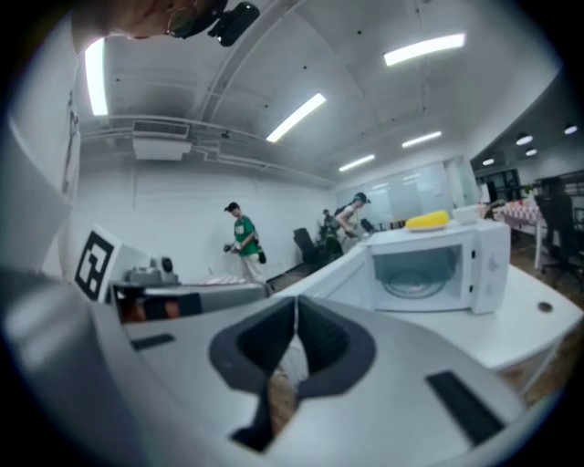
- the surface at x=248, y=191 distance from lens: 11 feet
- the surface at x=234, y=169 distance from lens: 10 feet
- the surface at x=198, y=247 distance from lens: 8 feet
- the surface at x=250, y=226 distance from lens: 7 feet
